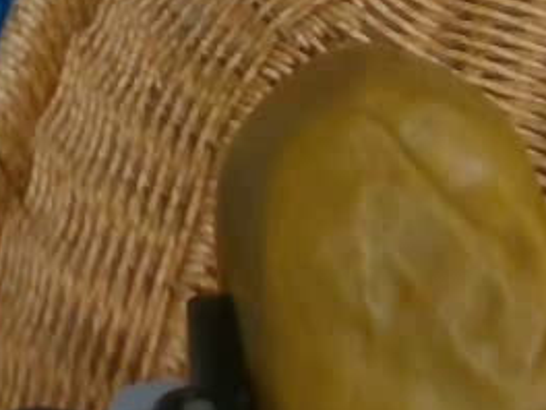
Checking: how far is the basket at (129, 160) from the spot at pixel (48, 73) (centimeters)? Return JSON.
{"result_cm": 3.2}

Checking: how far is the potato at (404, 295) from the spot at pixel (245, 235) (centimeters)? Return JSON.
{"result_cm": 2.3}

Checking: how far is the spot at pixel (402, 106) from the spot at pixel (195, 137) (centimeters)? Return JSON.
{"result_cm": 16.2}

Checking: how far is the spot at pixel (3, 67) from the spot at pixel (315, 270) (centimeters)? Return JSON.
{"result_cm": 14.3}

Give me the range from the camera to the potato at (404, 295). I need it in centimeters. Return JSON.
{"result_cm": 15.0}

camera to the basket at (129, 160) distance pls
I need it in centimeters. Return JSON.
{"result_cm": 31.0}

